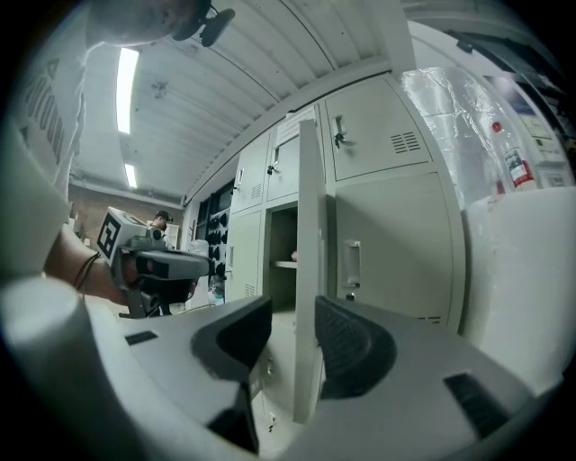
<question>Give me the range from the camera to the spot at (245,171).</question>
<answer>The spot at (245,171) is at a depth of 0.723 meters.</answer>
<question>Depth-wise, the spot at (405,176) or the spot at (253,198): which comes first?</question>
<answer>The spot at (405,176) and the spot at (253,198) differ in depth, and the closer of them is the spot at (405,176).</answer>
<question>what is distance of the spot at (217,269) to the camera</question>
<answer>In camera coordinates, the spot at (217,269) has a depth of 2.285 meters.</answer>
<question>Give the depth of the spot at (241,146) relative to the camera.</question>
<answer>From the viewpoint of this photo, the spot at (241,146) is 1.775 meters away.</answer>
<question>How far does the spot at (250,285) lie from the point of view of this shot?</question>
<answer>The z-distance from the camera to the spot at (250,285) is 0.533 meters.</answer>
<question>How much distance separates the camera from the spot at (245,114)?</question>
<answer>From the viewpoint of this photo, the spot at (245,114) is 1.431 meters away.</answer>
<question>Between the spot at (217,269) and the spot at (241,146), how far is it?</question>
<answer>The real-world distance between the spot at (241,146) and the spot at (217,269) is approximately 2.153 meters.</answer>
